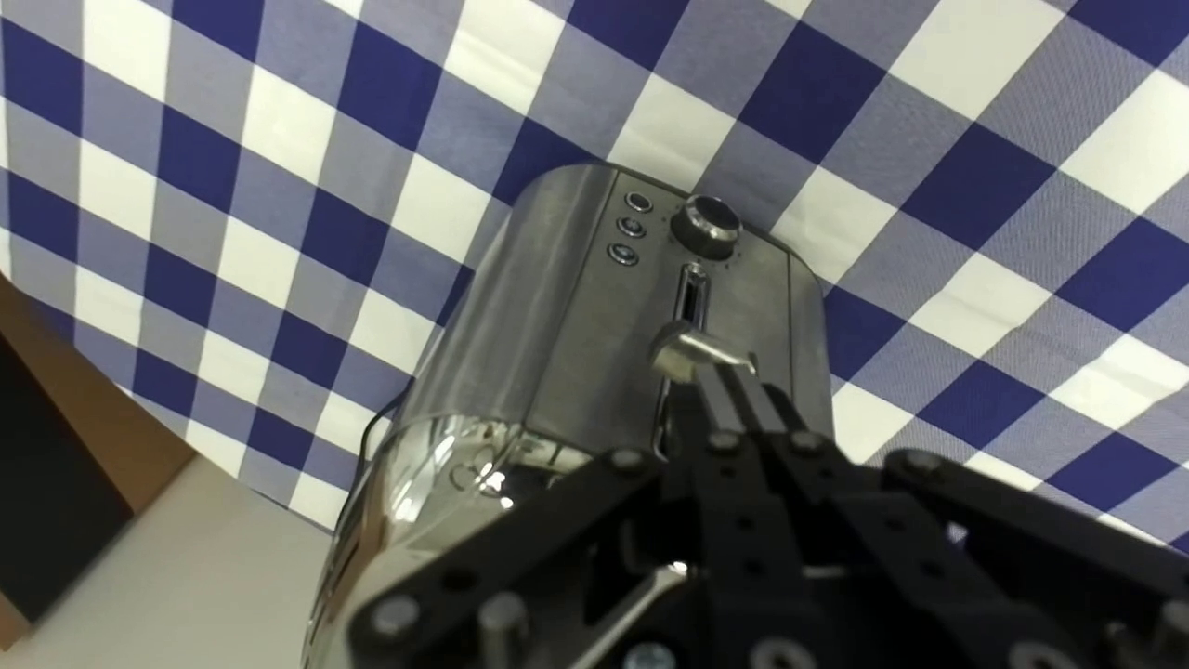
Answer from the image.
The segment joining the lever at (688, 349) and the round knob at (708, 225) has a length of 0.089 m.
A grasp on the round knob requires a jaw opening of about 0.026 m.
Comparing how far the lever and the round knob are from the camera, the farther is the round knob.
